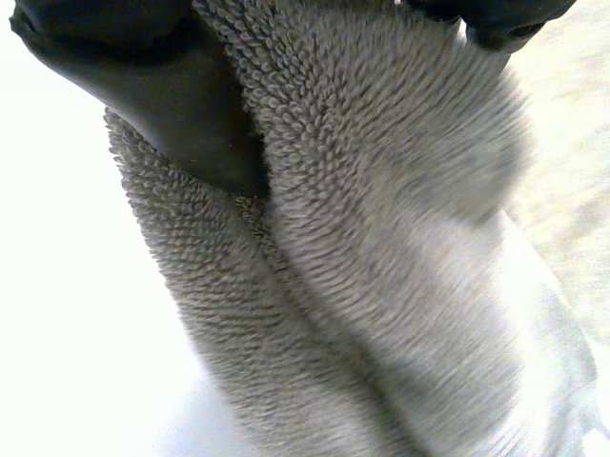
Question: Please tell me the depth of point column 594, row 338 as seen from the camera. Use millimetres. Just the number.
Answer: 583

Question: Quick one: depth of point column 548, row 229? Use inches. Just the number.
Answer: 25.6

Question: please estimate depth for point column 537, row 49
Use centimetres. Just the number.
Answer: 69.5

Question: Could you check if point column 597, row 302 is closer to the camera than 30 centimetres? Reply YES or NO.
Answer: NO.

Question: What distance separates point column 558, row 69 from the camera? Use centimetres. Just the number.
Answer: 66.5

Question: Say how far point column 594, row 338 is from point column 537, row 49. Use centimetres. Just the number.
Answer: 51.9

